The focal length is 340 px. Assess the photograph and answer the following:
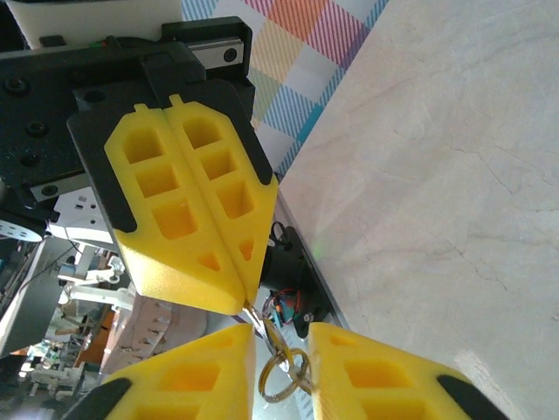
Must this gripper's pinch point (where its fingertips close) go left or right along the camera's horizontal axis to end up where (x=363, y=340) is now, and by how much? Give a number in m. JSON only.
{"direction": "right", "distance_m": 0.019}

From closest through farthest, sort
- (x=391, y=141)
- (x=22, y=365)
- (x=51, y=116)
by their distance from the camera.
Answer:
(x=51, y=116) < (x=391, y=141) < (x=22, y=365)

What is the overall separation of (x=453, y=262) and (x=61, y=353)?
3864mm

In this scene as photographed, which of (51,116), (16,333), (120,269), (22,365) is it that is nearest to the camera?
(51,116)

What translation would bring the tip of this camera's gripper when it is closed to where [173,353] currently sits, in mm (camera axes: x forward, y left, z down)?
(-19, 23, -4)

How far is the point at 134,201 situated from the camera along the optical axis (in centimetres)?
9.2

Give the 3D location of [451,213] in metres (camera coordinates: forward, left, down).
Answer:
(0.341, -0.176, 0.003)

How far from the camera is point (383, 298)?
380 millimetres

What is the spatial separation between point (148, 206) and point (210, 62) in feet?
0.24

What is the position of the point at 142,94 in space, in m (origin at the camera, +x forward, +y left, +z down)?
(0.106, 0.041, -0.036)

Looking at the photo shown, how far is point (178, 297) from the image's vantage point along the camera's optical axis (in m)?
0.10

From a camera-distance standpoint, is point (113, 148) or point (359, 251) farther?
point (359, 251)

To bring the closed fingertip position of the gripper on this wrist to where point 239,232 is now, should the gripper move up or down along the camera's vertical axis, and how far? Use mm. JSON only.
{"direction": "up", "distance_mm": 29}

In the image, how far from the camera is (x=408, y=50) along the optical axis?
0.49 m

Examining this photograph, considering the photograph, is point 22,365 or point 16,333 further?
point 22,365

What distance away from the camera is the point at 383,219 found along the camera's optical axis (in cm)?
42.1

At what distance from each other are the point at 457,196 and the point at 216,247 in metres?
0.32

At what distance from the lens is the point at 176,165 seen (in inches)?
3.88

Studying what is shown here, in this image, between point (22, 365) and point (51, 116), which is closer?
point (51, 116)

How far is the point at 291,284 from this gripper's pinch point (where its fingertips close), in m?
0.42

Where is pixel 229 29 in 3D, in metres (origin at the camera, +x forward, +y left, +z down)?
(0.136, 0.018, -0.072)

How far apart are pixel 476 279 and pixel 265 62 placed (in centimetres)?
54.8

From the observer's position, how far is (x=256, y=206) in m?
0.10

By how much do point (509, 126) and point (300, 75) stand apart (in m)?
0.46

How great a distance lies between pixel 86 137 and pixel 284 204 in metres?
0.59

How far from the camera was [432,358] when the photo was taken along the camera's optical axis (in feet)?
1.01

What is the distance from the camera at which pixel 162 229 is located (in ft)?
0.32
